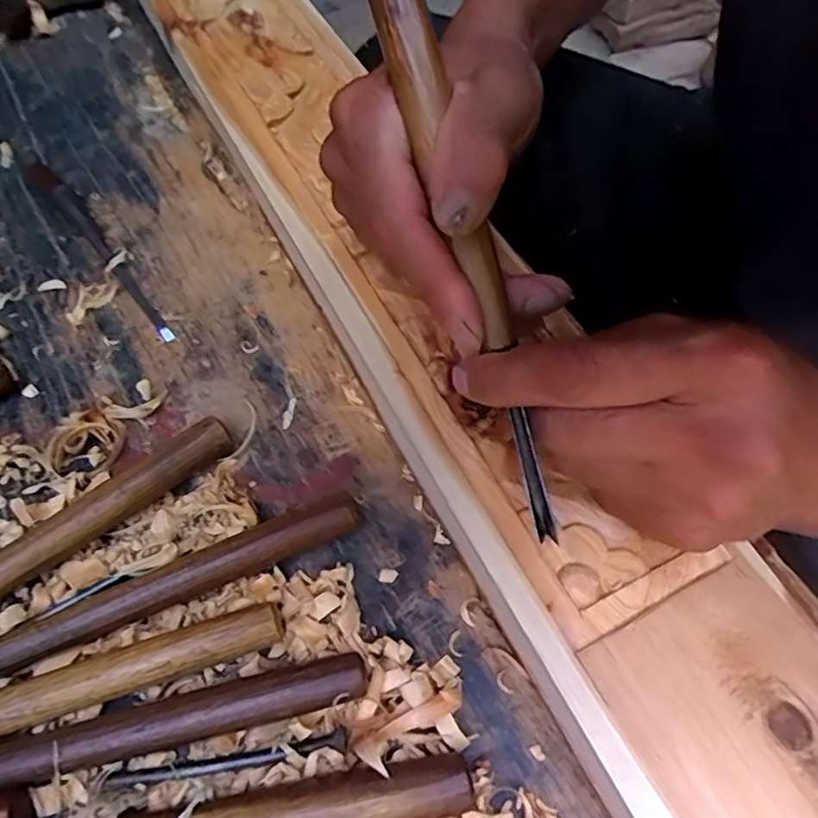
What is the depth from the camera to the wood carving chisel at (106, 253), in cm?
32.6
